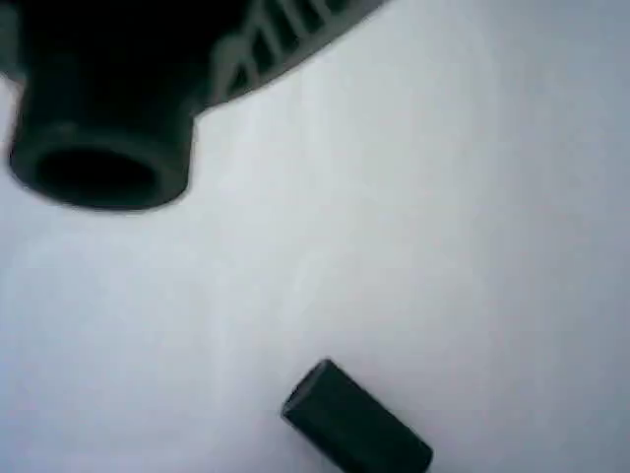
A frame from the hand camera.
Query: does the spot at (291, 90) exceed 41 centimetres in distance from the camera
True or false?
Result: false
